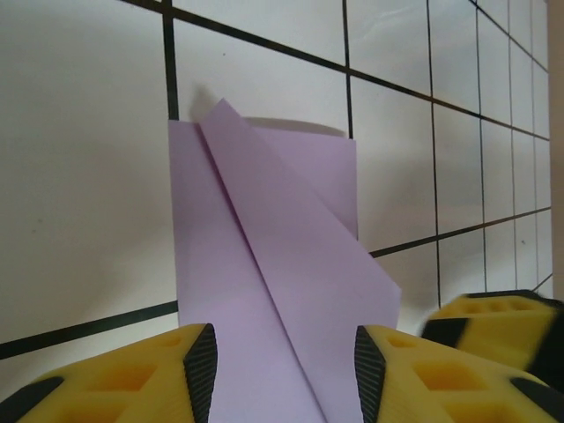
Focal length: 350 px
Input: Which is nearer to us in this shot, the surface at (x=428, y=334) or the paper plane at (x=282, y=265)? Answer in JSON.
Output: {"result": "paper plane at (x=282, y=265)"}
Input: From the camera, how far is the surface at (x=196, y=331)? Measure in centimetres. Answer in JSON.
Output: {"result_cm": 8.5}
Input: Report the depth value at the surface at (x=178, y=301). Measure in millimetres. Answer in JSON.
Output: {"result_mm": 119}
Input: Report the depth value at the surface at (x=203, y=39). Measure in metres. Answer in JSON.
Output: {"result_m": 0.126}
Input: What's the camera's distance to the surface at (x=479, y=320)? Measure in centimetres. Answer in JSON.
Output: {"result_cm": 17.1}
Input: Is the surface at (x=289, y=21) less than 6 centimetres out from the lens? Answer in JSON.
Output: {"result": false}
